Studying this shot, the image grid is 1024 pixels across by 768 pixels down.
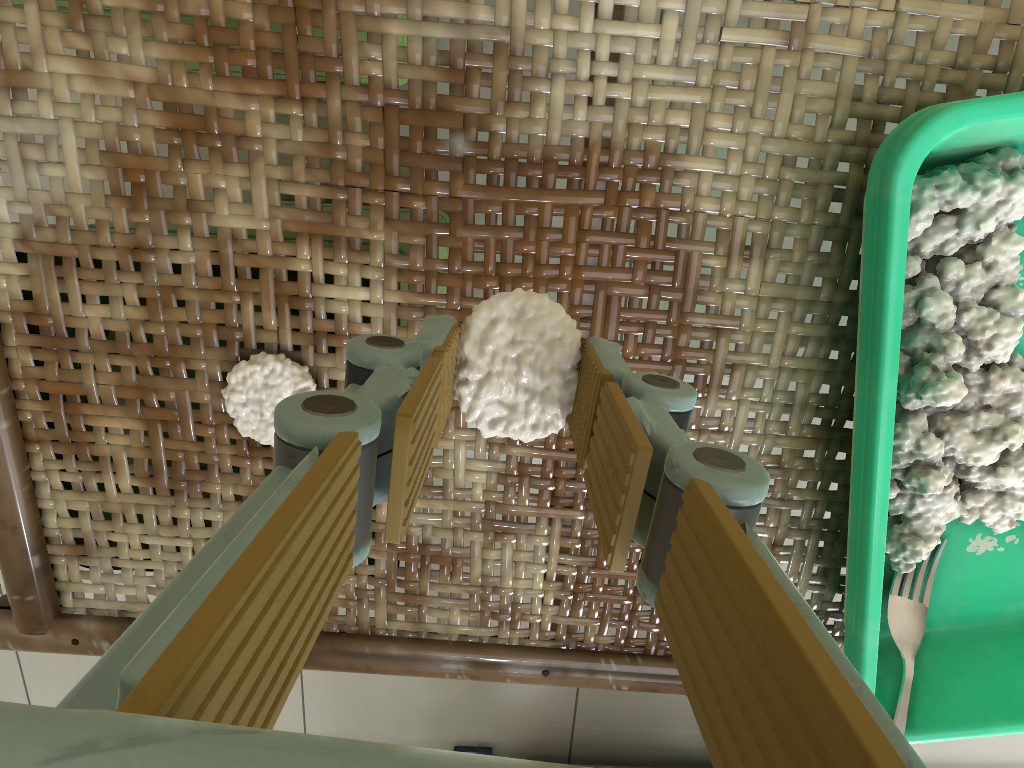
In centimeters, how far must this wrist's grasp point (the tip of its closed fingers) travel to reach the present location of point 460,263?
14.4

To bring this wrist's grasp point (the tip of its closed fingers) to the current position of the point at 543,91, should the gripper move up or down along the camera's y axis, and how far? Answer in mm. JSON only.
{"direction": "up", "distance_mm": 143}

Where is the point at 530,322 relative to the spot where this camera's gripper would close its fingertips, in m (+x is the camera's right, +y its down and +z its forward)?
(0.005, -0.024, 0.010)

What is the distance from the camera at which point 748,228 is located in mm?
321

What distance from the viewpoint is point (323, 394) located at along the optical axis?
0.131 m

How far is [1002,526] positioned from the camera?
0.345 metres

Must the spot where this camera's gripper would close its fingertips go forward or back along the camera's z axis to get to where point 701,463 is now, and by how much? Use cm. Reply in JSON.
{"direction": "back", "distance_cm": 7.4}

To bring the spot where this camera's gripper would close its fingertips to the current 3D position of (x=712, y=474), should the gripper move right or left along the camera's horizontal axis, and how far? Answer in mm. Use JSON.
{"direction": "right", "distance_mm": 38}

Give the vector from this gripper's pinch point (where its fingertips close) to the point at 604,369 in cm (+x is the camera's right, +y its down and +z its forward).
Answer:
(2.6, -0.7, -1.6)

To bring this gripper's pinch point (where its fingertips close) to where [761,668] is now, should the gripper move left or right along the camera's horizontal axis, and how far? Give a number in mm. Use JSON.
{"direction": "right", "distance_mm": 33}

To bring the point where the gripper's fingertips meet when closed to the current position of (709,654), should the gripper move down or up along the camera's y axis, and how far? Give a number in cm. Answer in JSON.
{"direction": "down", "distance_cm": 4.1}

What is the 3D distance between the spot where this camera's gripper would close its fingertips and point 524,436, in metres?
0.028

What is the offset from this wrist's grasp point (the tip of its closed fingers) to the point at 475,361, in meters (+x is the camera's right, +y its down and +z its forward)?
(-0.014, -0.011, 0.012)

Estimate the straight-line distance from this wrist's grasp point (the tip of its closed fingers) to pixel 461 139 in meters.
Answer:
0.164

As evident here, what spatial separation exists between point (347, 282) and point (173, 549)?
20.5 centimetres

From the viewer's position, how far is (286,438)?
11.9 cm

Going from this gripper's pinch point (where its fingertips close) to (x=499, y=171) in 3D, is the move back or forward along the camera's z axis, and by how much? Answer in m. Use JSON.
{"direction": "forward", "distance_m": 0.110}

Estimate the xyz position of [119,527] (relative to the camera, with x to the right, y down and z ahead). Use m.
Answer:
(-0.238, 0.087, 0.378)

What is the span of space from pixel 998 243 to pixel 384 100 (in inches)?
11.76

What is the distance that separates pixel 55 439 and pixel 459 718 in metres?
0.755
